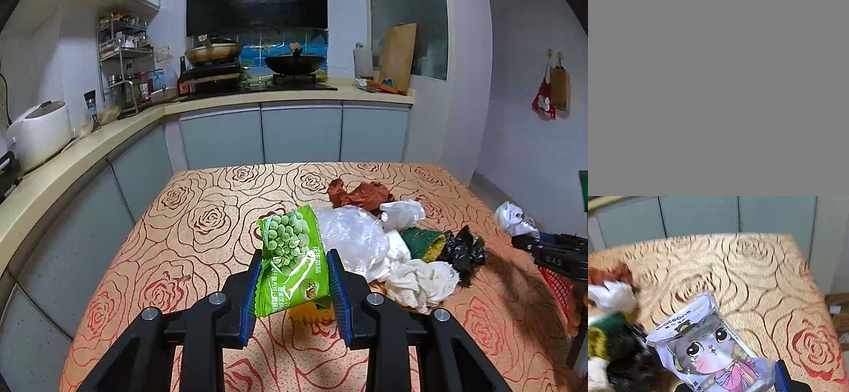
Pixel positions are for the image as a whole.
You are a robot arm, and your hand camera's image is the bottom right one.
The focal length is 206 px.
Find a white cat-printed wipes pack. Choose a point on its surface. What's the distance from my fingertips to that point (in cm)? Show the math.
Where the fingertips would meet: pixel (744, 373), depth ≈ 12.9 cm
White cat-printed wipes pack: pixel (713, 356), depth ≈ 8.9 cm
Ahead = object depth - fingertip depth = 8.9 - 12.9 = -4.0 cm
Right of the fingertips ≈ -1.4 cm
Down from the fingertips ≈ -1.9 cm
Total distance = √(ahead² + right² + down²) = √((-4.0)² + (-1.4)² + (-1.9)²) = 4.6 cm
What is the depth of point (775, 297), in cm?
24.5
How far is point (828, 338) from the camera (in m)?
0.197
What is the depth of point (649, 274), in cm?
29.9
